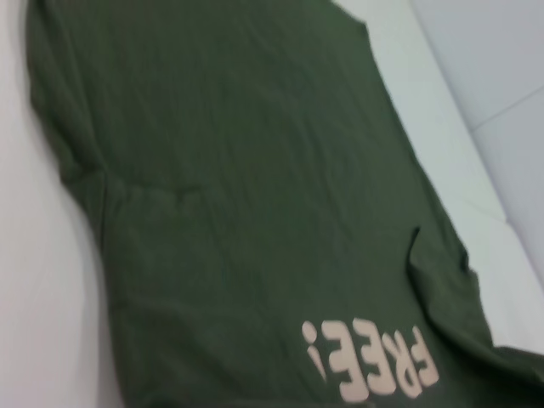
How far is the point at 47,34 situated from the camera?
286 mm

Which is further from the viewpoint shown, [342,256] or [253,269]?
[342,256]

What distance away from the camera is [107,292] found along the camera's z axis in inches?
9.35

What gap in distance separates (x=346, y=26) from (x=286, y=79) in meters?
0.263

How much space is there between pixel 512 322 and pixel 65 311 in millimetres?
594

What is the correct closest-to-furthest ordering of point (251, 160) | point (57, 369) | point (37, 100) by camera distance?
point (57, 369), point (37, 100), point (251, 160)

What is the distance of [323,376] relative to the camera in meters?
0.320

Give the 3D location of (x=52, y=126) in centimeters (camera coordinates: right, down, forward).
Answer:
(-10.6, -4.0, 25.8)

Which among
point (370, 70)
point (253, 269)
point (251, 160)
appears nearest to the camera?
point (253, 269)

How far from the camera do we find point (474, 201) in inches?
31.12

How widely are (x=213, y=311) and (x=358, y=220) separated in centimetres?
22.4

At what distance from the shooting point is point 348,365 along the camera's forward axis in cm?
34.7

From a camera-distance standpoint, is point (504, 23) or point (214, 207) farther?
point (504, 23)

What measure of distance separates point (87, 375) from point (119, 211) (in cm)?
7.9

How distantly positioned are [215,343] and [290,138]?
0.223 metres

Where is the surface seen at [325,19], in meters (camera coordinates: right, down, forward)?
(0.075, -0.236, 0.654)

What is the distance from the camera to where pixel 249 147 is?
15.12 inches

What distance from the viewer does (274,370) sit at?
11.30 inches

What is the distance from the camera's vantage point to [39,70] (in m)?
0.269

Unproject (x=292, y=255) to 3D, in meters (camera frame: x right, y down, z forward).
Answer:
(0.018, 0.033, 0.359)

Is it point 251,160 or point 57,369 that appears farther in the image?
point 251,160

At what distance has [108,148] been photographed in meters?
0.275

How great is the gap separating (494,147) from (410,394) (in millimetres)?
682
